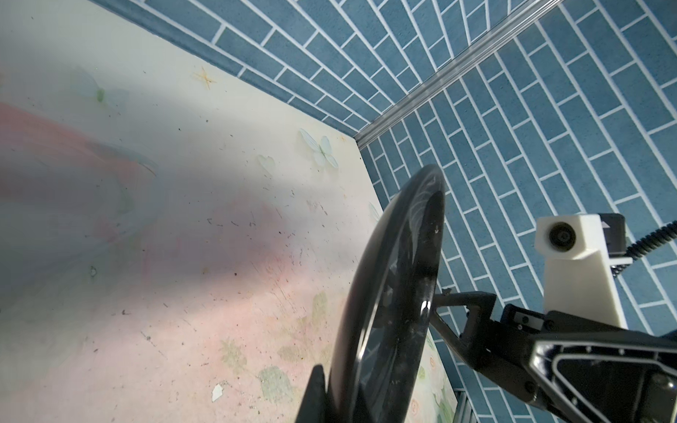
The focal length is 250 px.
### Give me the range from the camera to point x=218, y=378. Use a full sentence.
The estimated depth of point x=218, y=378 from the camera is 21.3 centimeters.

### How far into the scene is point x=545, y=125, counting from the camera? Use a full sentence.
Point x=545, y=125 sits 57.9 centimeters from the camera.

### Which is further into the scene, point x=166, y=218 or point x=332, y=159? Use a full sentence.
Comparing point x=332, y=159 and point x=166, y=218, the more distant object is point x=332, y=159.

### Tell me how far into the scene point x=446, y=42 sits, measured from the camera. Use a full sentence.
The depth of point x=446, y=42 is 59.6 centimeters.

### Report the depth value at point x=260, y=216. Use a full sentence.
In this image, the depth of point x=260, y=216 is roughly 33.7 centimeters.

